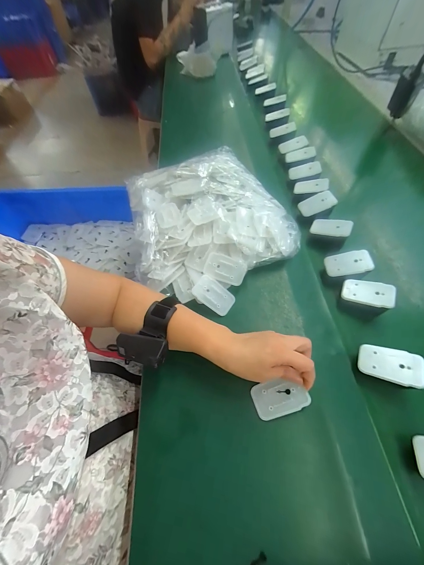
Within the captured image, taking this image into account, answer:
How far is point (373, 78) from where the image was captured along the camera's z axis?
2.364 feet

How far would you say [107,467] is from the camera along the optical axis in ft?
0.963

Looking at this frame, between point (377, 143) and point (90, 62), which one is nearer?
point (377, 143)

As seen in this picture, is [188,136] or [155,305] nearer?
[155,305]

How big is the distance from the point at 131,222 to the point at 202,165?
0.417 m

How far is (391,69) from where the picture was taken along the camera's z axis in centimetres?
71.6

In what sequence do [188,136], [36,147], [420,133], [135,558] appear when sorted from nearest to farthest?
[135,558], [420,133], [188,136], [36,147]

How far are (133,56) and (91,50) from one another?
2.953 feet

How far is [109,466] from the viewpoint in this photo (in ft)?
0.972

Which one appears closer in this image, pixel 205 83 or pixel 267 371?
pixel 267 371

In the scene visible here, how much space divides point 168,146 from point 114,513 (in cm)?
129.9

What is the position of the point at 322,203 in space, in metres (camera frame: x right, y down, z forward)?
(0.221, -0.160, 0.462)

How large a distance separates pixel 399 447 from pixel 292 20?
1.328 meters

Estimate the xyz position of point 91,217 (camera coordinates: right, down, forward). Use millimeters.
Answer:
(-404, -219, 775)

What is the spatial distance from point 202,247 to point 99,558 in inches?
16.76

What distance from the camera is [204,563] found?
0.238 m

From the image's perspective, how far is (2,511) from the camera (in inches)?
6.82

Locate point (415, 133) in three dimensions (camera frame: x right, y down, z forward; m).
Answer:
(0.495, -0.363, 0.558)

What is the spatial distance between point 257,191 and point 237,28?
1036 millimetres

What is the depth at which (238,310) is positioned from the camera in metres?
0.385

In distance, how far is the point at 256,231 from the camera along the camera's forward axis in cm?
39.7

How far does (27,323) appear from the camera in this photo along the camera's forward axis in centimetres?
20.1

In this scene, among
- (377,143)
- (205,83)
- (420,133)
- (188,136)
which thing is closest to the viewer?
(420,133)
